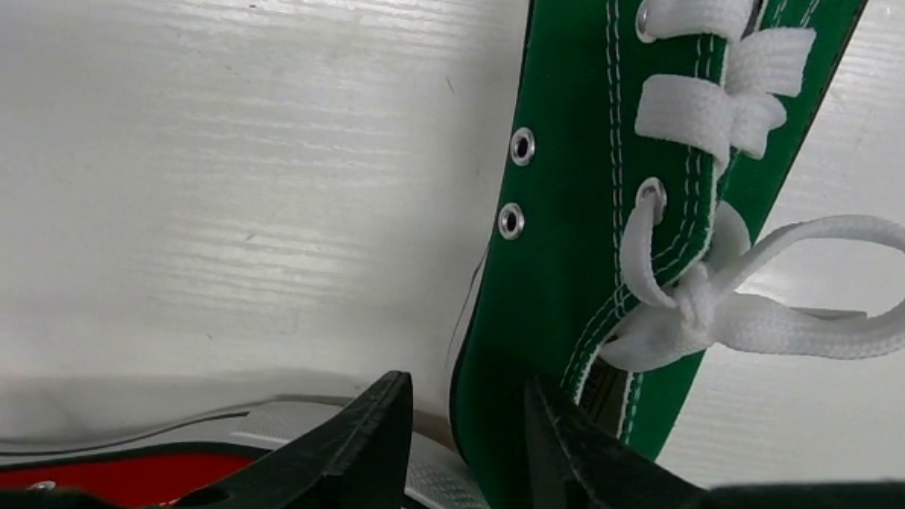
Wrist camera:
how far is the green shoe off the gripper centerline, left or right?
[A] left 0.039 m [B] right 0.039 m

[B] right 0.039 m

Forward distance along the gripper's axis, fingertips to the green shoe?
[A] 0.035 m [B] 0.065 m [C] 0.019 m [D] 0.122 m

[C] 0.019 m

